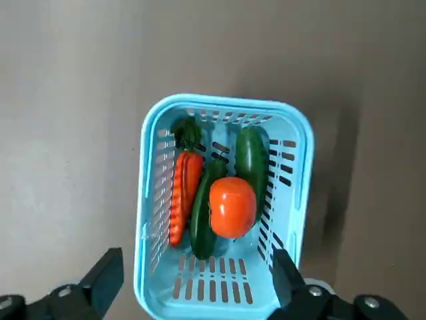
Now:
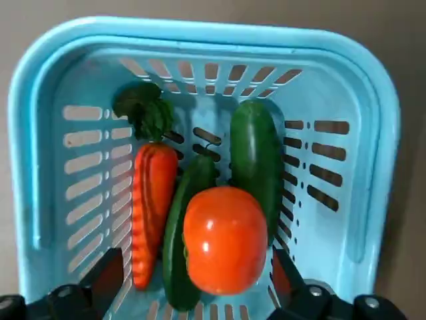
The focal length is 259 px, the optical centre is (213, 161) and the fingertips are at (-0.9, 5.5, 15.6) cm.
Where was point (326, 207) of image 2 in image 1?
[286, 185]
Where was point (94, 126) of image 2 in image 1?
[164, 139]
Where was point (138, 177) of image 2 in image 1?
[179, 170]
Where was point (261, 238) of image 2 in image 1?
[252, 204]
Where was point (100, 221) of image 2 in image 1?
[161, 193]
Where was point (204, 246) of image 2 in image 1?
[221, 207]
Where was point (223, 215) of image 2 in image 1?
[231, 191]
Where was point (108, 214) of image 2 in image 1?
[164, 190]
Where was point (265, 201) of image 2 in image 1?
[256, 187]
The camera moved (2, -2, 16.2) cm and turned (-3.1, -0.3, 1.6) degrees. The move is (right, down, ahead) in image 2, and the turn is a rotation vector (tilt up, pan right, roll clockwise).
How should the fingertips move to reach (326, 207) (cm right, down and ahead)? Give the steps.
Same point in image 1: (286, 185)
Lens distortion: small
Without the rotation = (286, 185) rotated by (3.1, 0.3, -1.6) degrees = (288, 169)
Parallax in x = 288 - 326 = -38 px
Pixels from centre = 288 - 213 = 75 px
Depth = (focal length × move right - pixels from centre × move ahead) / parallax = (259 × 2 - 75 × 16.2) / (-38) = (518 - 1215) / (-38) = -697 / (-38) = 18.3 cm
Right of the camera = (x - centre x) × depth / focal length = (326 - 213) × 18.3 / 259 = 8.0 cm
Down from the camera = (y - centre y) × depth / focal length = (207 - 161) × 18.3 / 259 = 3.3 cm
From the fingertips = (right, down, depth) - fingertips = (8.0, 3.3, 18.3) - (-0.9, 5.5, 15.6) = (8.9, -2.2, 2.7) cm
Between the fingers? no
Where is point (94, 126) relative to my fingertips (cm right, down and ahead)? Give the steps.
Same point in image 1: (164, 139)
Lens distortion: small
Without the rotation = (164, 139) rotated by (3.1, 0.3, -1.6) degrees = (164, 126)
Parallax in x = 164 - 94 = 70 px
Pixels from centre = 164 - 213 = -49 px
Depth = (focal length × move right - pixels from centre × move ahead) / parallax = (259 × 2 - (-49) × 16.2) / 70 = (518 - (-793.8)) / 70 = 1311.8 / 70 = 18.7 cm
Right of the camera = (x - centre x) × depth / focal length = (94 - 213) × 18.7 / 259 = -8.6 cm
Down from the camera = (y - centre y) × depth / focal length = (126 - 161) × 18.7 / 259 = -2.5 cm
From the fingertips = (right, down, depth) - fingertips = (-8.6, -2.5, 18.7) - (-0.9, 5.5, 15.6) = (-7.7, -8.0, 3.1) cm
Between the fingers? no
